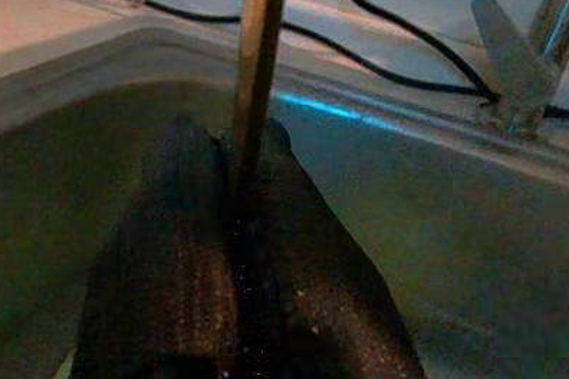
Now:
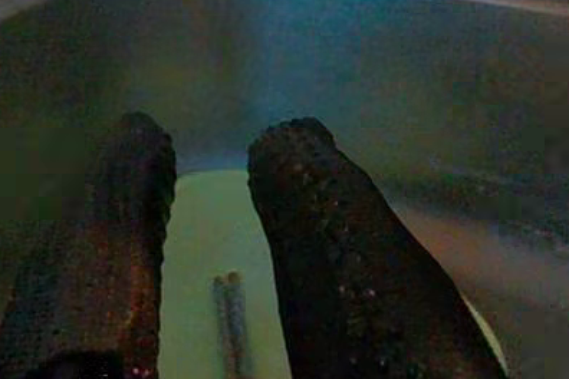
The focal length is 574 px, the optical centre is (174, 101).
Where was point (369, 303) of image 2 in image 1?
on the gripper
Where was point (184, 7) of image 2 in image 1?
[199, 119]
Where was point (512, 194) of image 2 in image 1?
[495, 346]
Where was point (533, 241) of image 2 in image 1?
out of view
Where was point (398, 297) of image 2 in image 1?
on the gripper
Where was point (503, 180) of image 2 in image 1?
[488, 331]
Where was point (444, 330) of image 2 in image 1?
on the gripper
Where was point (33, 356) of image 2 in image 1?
on the gripper
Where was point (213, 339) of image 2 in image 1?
out of view
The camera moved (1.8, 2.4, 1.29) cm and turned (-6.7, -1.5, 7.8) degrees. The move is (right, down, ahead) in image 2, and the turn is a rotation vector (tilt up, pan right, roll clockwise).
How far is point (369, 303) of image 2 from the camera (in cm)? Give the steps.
Match in image 1: it moves with the camera, so can't triangulate
Depth by eye ≈ 6.1 cm
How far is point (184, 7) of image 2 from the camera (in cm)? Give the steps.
Match in image 1: (199, 119)
Lens distortion: small
Corrected for the turn = (199, 119) rotated by (6.7, 1.5, -7.8) degrees = (212, 47)
Shift in y = 47 − 7 = 40 px
Pixels from centre = 47 − 101 = -54 px
Depth = (focal length × move down − pixels from centre × move ahead) ÷ shift = (574 × 2.4 − (-54) × 1.29) ÷ 40 = (1377.6 − (-69.66)) ÷ 40 = 1447.26 ÷ 40 = 36.2 cm
